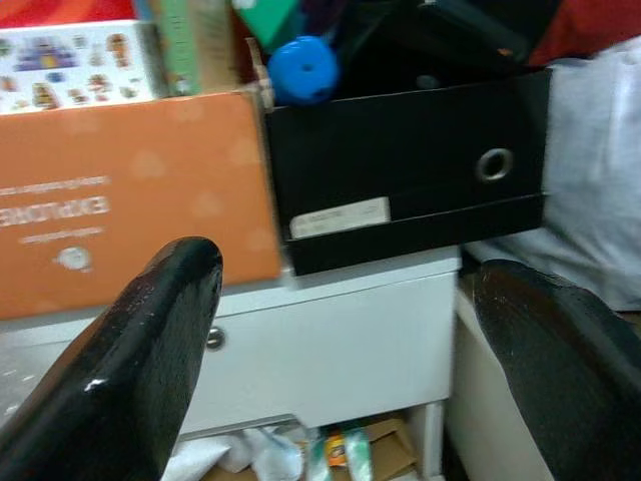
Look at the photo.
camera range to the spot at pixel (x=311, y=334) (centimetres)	35.5
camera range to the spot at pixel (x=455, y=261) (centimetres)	35.0
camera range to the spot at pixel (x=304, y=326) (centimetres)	34.9
